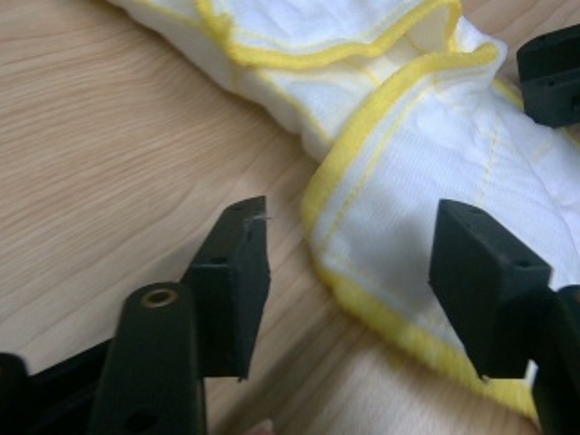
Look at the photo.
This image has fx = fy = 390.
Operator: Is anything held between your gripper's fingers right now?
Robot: No, my gripper's fingers are open and don't appear to be gripping anything.
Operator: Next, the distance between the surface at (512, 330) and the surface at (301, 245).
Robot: 2.8in
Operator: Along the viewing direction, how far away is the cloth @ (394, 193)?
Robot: 4.5in
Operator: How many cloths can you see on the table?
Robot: One cloth.
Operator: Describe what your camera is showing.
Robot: A white cloth with yellow edging lies rumpled on a light wood-grain surface, with black gripper fingers in the foreground.
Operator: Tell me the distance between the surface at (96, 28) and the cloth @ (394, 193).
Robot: 5.2in
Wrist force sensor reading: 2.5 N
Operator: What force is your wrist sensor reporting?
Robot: My wrist force sensor is reporting 2.5 N.
